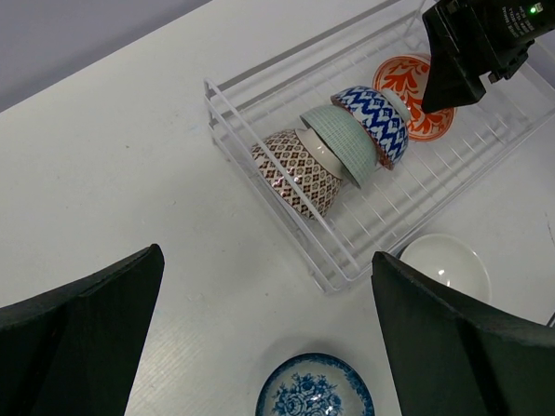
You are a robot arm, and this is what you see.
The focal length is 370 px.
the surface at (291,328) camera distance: 43.1 cm.
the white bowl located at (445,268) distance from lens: 45.2 cm.
